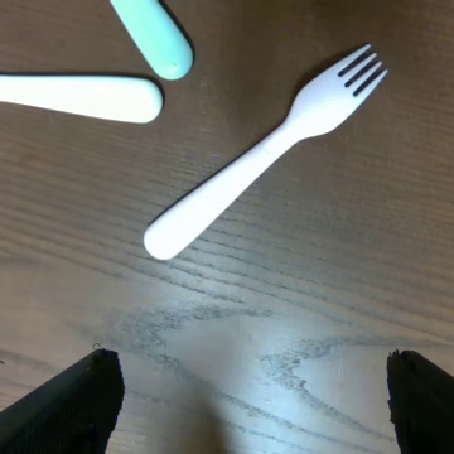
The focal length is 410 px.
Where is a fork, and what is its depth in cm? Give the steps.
Location: (332, 95)
Opposite edges: (145, 246), (378, 60)
Apparent size = sqrt((378 - 145)^2 + (246 - 60)^2) = 298 px
Actual size: about 16.0 cm
Distance = focal length * actual size / apparent size = 410 * 16.0 / 298 = 22.0 cm
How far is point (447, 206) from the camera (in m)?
0.225
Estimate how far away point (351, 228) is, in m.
0.230
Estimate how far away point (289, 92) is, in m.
0.213
